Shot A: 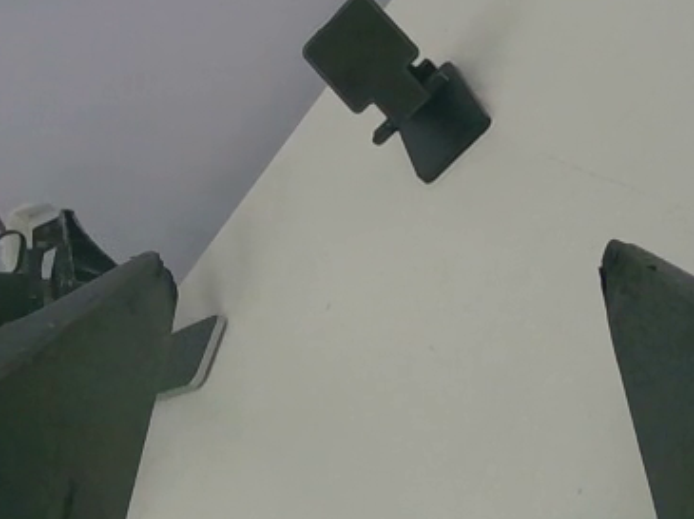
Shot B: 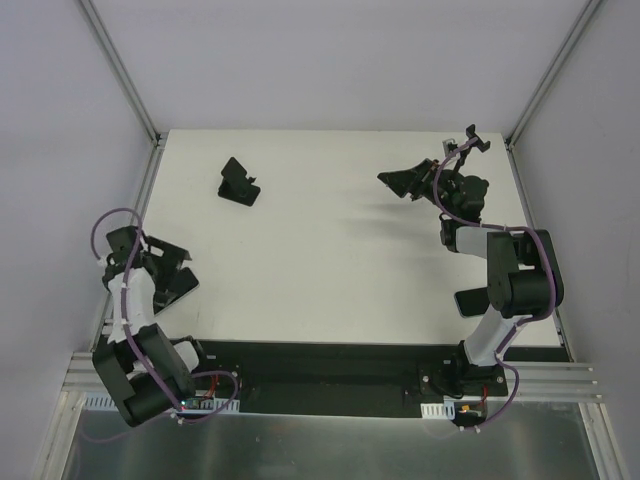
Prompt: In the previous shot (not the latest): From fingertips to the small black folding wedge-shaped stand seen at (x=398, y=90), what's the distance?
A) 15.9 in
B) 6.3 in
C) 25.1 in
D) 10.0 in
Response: A

